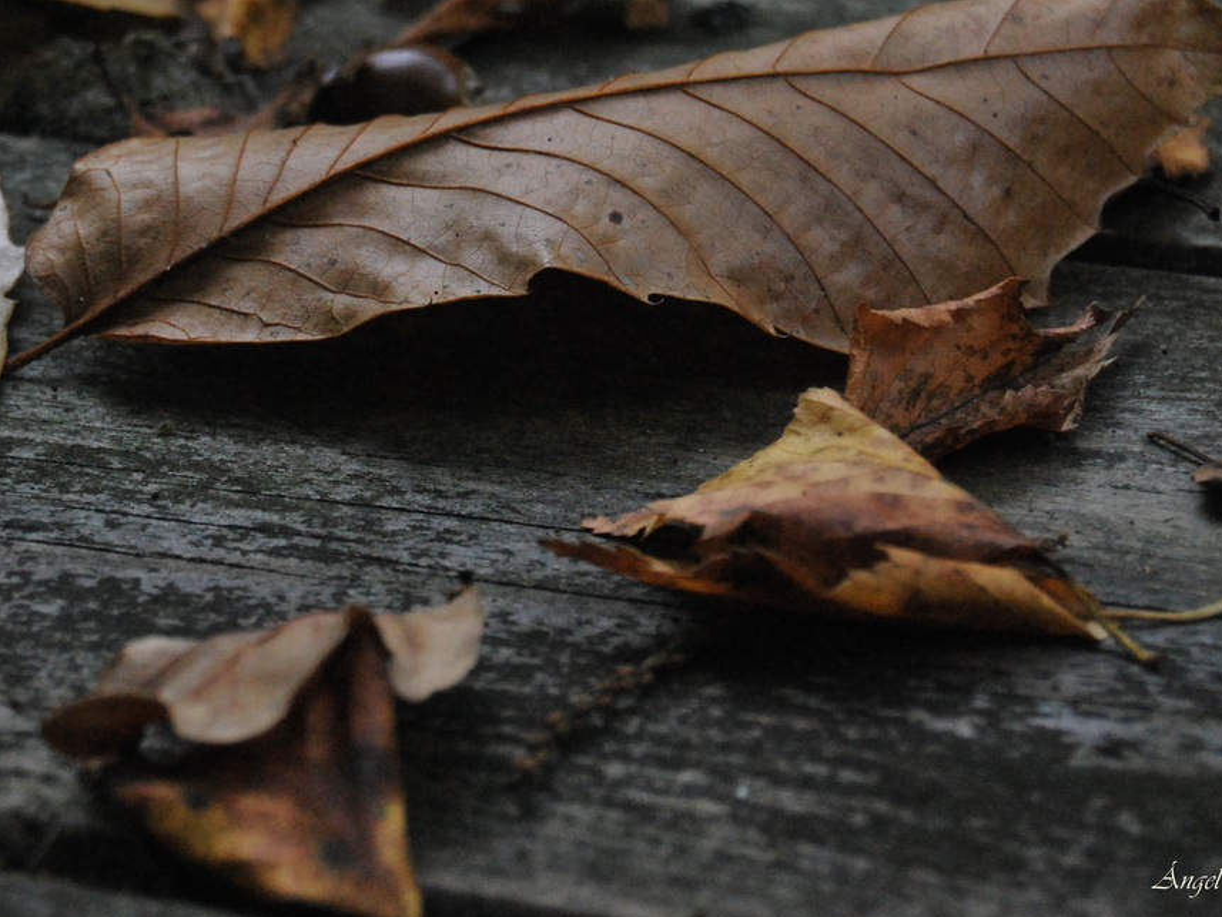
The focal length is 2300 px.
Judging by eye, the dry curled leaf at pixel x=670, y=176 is twenty-six centimetres from the camera.
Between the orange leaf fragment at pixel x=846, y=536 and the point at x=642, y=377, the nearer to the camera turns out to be the orange leaf fragment at pixel x=846, y=536.
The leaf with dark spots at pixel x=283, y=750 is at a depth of twenty-one centimetres.
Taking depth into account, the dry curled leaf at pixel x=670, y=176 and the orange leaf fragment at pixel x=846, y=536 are five centimetres apart.
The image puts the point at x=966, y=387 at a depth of twenty-six centimetres.
